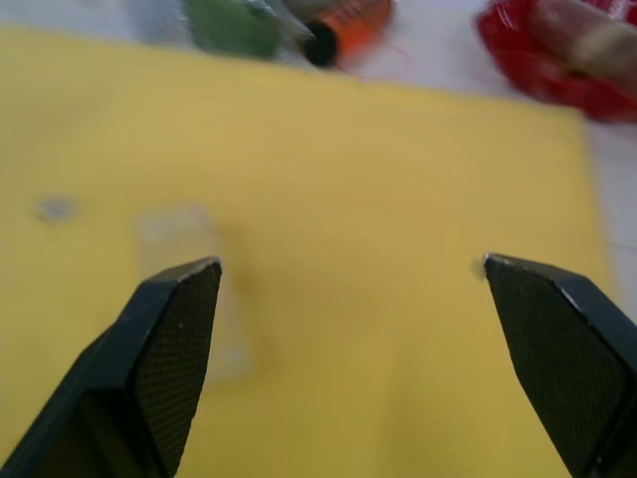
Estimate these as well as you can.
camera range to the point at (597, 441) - 0.062 m
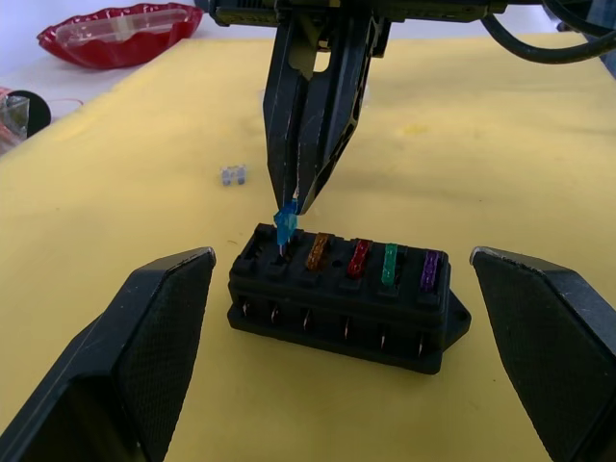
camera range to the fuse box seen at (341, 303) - 0.146 m
